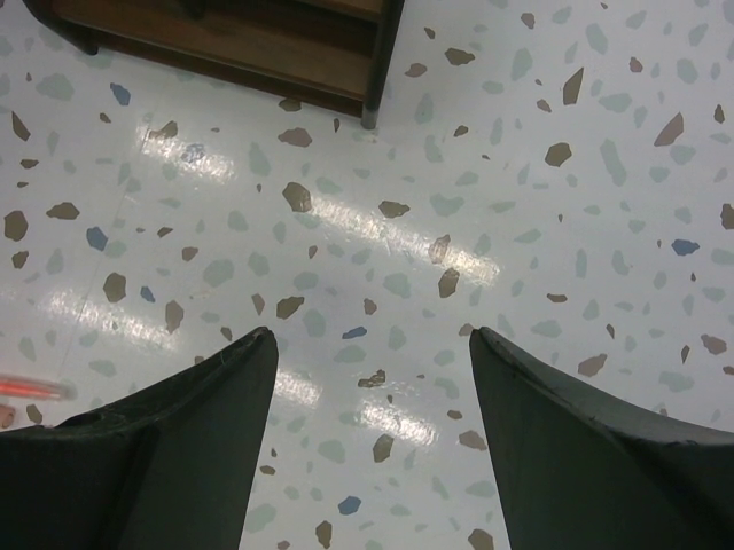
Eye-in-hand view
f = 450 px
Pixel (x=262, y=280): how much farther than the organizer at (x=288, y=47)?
Something like 50 millimetres.

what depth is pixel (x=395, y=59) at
Maybe 288 millimetres.

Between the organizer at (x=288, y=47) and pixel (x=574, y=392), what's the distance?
About 229 millimetres, straight-line.

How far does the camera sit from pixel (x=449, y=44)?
It's 290 millimetres away.

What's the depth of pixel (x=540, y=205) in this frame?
300 millimetres.

